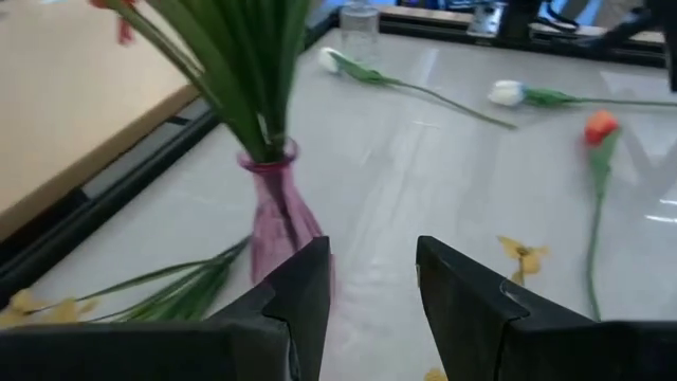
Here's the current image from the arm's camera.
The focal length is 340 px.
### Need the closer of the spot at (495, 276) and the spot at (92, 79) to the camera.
the spot at (495, 276)

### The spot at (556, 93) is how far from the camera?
around 19.5 inches

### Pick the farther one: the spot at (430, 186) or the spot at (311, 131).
the spot at (311, 131)

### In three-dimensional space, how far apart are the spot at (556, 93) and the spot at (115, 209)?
around 23.5 inches

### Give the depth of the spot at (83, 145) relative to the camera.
around 16.6 inches

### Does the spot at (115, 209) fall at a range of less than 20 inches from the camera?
yes

